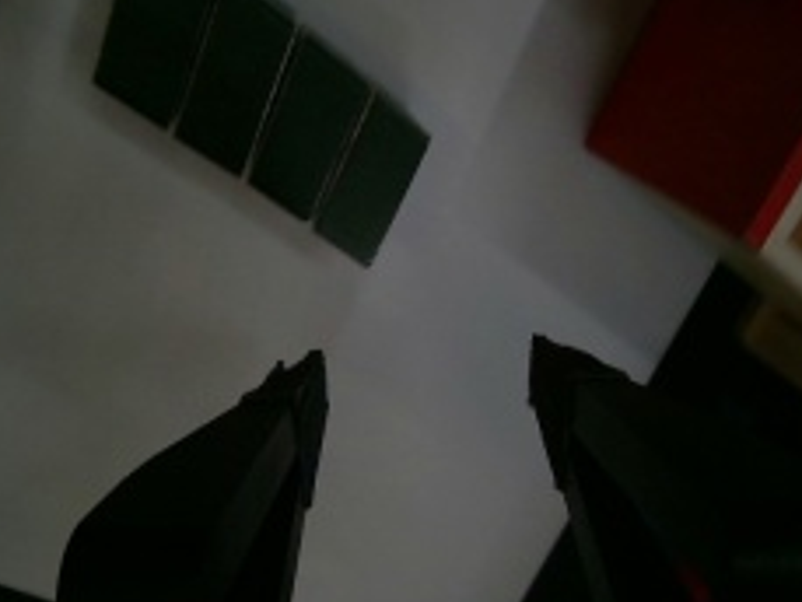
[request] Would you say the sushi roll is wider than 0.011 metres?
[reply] yes
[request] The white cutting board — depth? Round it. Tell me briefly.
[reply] The range from the camera to the white cutting board is 0.23 metres.
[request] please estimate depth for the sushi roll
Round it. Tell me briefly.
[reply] From the lens, the sushi roll is about 0.18 metres away.
